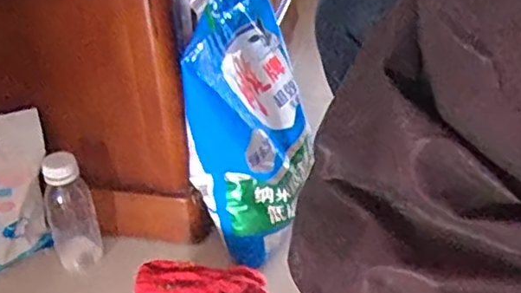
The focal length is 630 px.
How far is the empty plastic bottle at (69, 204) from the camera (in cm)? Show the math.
Edge pixels: (56, 151), (85, 269)
Physical size ≈ 14.9 cm
Apparent size = √((85 − 56)² + (269 − 151)²) = 122 px
Distance from the camera = focal length × physical size / apparent size = 630 × 14.9 / 122 = 76.9 cm
